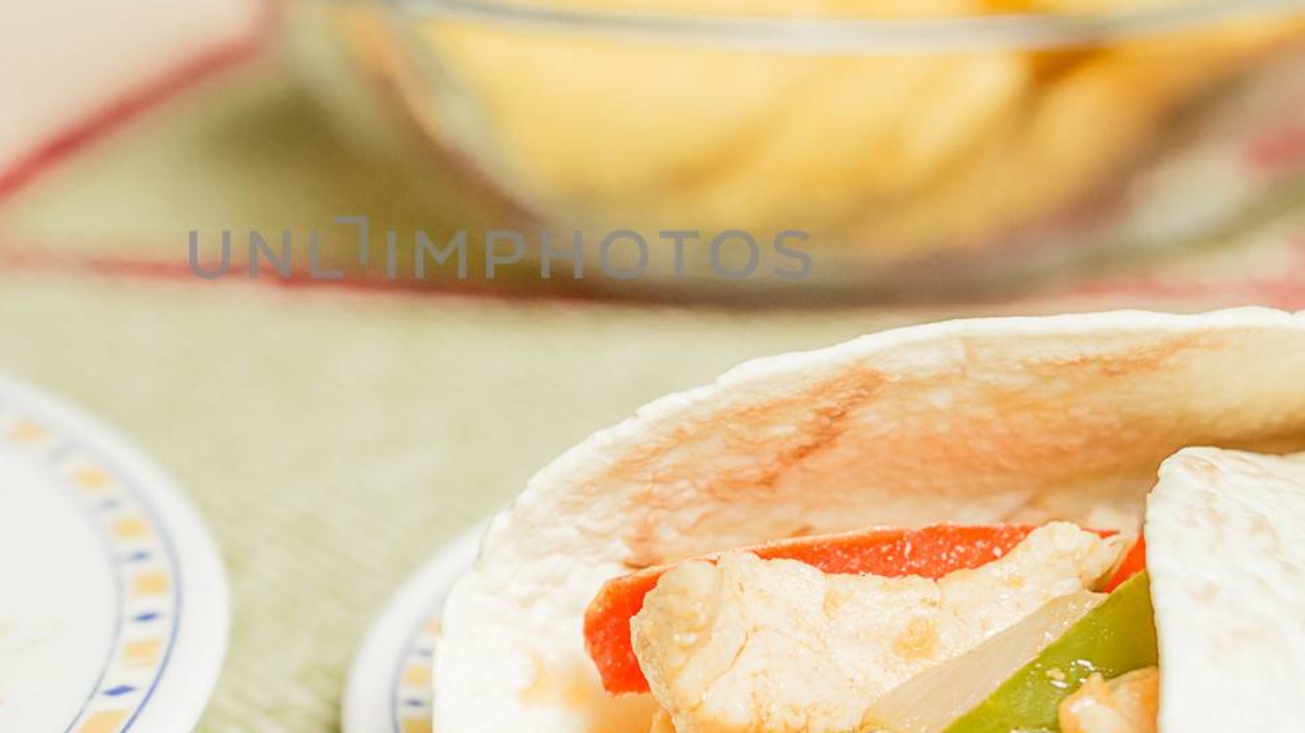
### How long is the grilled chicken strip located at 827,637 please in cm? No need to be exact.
5 cm.

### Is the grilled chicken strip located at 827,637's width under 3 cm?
Yes.

